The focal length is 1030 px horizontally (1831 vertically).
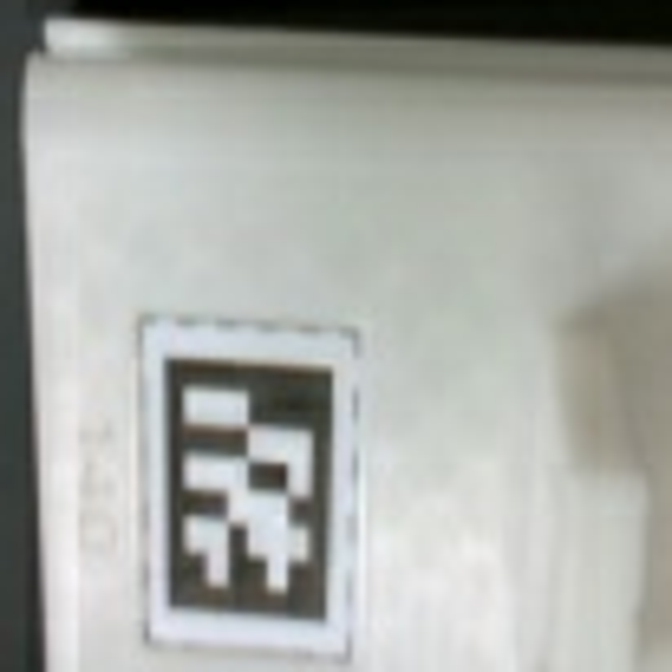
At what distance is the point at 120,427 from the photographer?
0.123 metres

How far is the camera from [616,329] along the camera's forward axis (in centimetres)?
11.9

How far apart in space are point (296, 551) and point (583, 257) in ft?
0.129

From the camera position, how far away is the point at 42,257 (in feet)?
0.386

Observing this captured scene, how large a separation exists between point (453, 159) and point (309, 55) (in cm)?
1.8

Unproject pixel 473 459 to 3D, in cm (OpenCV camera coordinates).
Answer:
(1.6, 0.8, 12.3)

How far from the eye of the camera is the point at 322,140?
11.5 cm

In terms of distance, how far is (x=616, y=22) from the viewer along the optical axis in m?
0.123

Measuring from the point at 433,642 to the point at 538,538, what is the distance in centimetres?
1.6

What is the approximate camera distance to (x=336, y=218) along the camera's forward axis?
0.116 metres

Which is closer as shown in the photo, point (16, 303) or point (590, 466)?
point (590, 466)

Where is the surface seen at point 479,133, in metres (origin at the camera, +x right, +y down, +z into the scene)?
(0.016, -0.013, 0.114)

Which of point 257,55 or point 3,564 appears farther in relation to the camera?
point 3,564

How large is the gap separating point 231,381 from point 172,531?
0.045 ft

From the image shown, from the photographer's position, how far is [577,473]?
10.5 centimetres

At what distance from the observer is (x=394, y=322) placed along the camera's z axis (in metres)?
0.119

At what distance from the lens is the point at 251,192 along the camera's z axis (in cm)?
11.6

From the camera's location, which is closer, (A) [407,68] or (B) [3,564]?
(A) [407,68]

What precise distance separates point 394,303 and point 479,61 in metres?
0.018

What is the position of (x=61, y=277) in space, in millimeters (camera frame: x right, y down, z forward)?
(-32, -4, 118)
